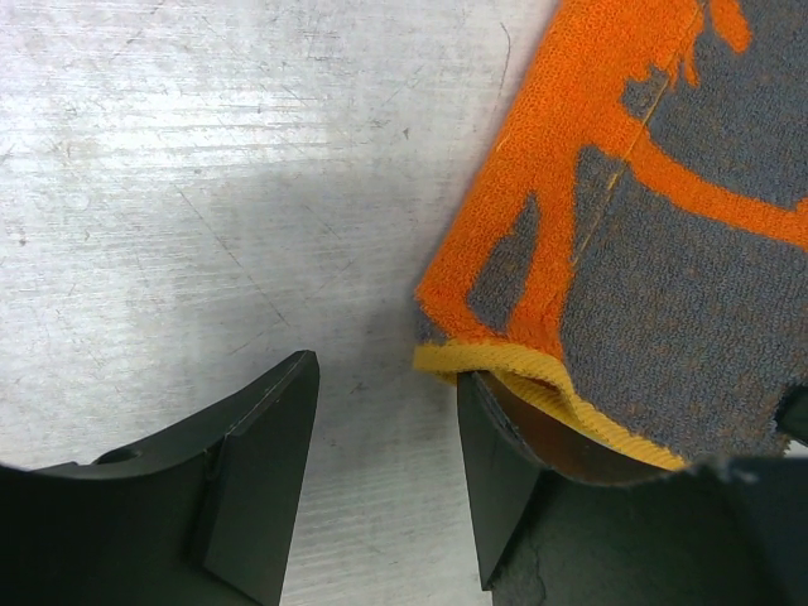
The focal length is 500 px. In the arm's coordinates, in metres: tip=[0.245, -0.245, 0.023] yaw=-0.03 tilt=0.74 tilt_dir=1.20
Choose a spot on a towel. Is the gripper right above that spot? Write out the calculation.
Towel: at (619, 270)
Going straight down, the gripper lands at: (377, 356)
Error right in the image ≈ 0.074 m
Error up in the image ≈ 0.028 m
Image right, in the arm's axes = (cos(yaw), sin(yaw)) = (cos(-0.03), sin(-0.03)) = (1.000, -0.030)
Image up, in the arm's axes = (-sin(yaw), cos(yaw)) = (0.030, 1.000)
Move = error right × image right + error up × image up = 0.074 × (1.000, -0.030) + 0.028 × (0.030, 1.000) = (0.075, 0.026) m
Target = tip + move = (0.245, -0.245) + (0.075, 0.026) = (0.320, -0.219) m
Length of the move = √(0.075² + 0.026²) = 0.079 m
Lined up (within 0.02 m)? 0.079 ≥ 0.02, so no
